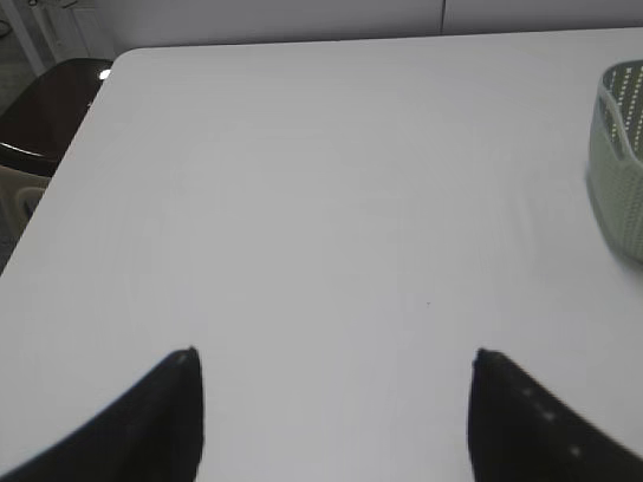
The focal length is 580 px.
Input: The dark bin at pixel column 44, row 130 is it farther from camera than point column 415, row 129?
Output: Yes
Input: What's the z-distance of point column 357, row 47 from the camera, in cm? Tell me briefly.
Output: The camera sees point column 357, row 47 at a depth of 66.5 cm.
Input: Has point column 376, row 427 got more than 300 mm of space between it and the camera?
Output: Yes
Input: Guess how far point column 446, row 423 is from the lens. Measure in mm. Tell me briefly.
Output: Relative to the camera, point column 446, row 423 sits at a depth of 372 mm.
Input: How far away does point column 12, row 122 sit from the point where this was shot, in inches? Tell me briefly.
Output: The z-distance from the camera to point column 12, row 122 is 29.4 in.
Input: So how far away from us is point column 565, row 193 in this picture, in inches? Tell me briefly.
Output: Point column 565, row 193 appears at a camera distance of 19.6 in.
